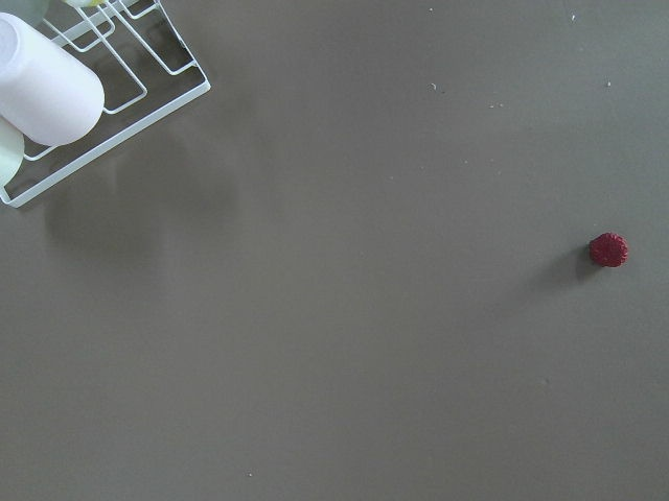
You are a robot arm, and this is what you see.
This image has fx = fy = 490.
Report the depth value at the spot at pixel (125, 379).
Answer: 44.3 cm
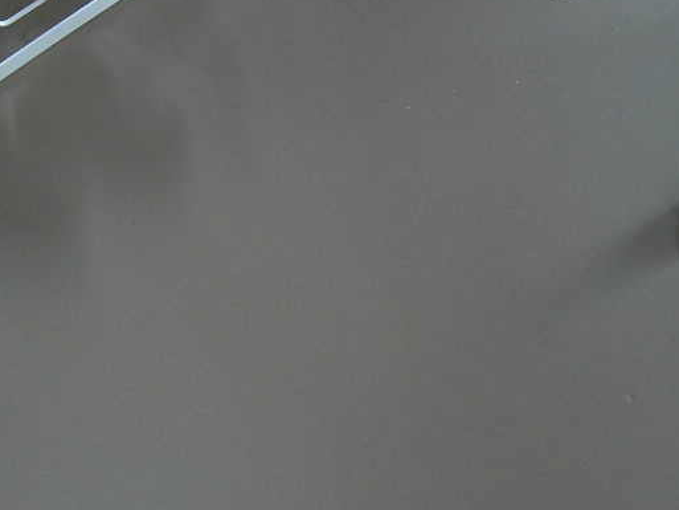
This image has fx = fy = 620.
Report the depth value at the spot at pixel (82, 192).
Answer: 41.1 cm
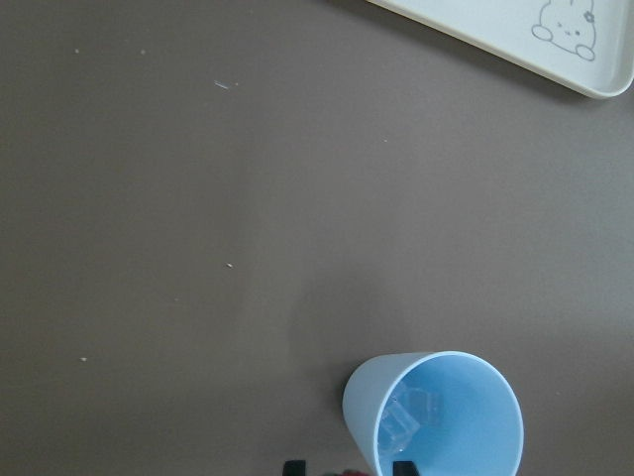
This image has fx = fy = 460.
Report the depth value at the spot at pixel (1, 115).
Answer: 26.4 cm
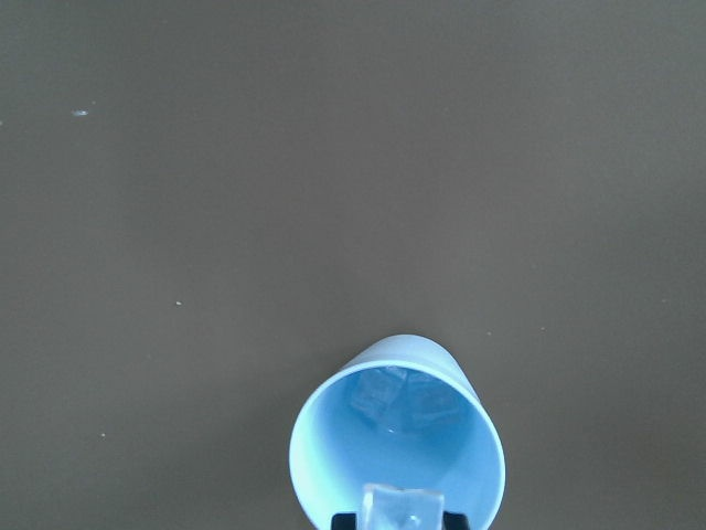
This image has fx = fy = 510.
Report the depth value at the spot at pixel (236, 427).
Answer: 28.0 cm
